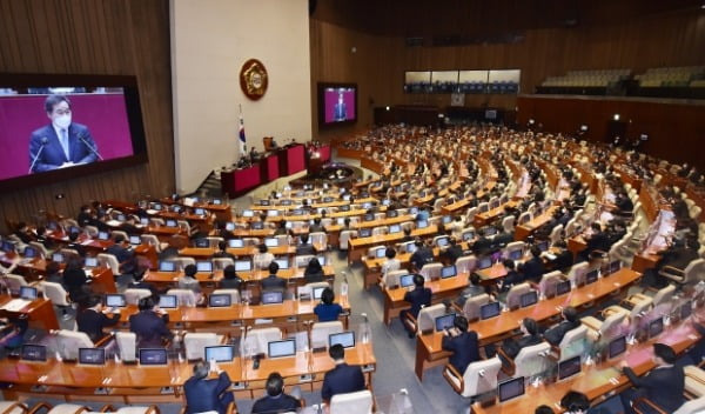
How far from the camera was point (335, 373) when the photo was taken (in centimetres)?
577

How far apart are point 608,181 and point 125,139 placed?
69.1 ft

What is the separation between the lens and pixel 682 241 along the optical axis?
10703 millimetres

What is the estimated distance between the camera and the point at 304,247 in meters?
11.3

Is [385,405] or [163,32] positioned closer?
[385,405]

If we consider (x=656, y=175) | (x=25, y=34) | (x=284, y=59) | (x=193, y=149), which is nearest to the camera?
(x=25, y=34)

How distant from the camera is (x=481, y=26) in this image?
39.8 m

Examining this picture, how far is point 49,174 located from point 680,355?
18.8 m

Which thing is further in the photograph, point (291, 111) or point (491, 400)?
point (291, 111)

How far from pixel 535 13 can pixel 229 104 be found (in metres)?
29.2

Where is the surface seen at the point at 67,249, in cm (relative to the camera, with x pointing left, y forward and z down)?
(764, 1112, 115)

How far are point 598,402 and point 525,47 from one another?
3863 centimetres

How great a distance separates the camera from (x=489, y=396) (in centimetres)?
634

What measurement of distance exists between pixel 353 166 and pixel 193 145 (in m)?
12.0

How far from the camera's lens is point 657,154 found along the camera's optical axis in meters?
24.9

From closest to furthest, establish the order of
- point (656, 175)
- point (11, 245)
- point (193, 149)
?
1. point (11, 245)
2. point (656, 175)
3. point (193, 149)

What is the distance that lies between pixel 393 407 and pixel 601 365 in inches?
135

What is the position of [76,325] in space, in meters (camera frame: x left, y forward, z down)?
(5.08, 7.64, 2.18)

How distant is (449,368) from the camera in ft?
21.7

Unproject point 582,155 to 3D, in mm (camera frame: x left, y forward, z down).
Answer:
(-13622, 24594, -3031)

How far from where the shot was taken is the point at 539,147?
28.1m

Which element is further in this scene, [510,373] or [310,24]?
[310,24]

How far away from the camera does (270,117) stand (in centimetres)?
2766
